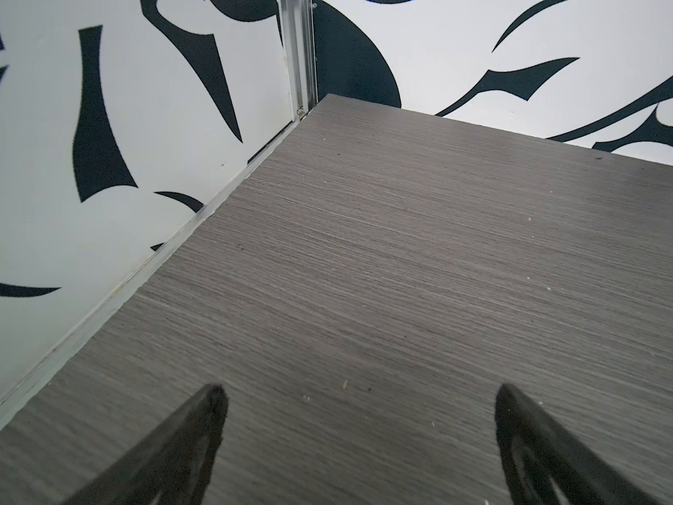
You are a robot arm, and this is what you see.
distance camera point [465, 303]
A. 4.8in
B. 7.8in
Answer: B. 7.8in
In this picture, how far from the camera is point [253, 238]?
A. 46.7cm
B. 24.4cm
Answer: B. 24.4cm
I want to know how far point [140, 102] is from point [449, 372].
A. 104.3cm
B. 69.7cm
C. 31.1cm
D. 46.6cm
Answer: C. 31.1cm
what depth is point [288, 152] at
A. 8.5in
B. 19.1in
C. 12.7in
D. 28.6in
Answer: C. 12.7in
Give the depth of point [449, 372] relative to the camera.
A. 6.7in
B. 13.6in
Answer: A. 6.7in
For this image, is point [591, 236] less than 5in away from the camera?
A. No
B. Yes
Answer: A. No
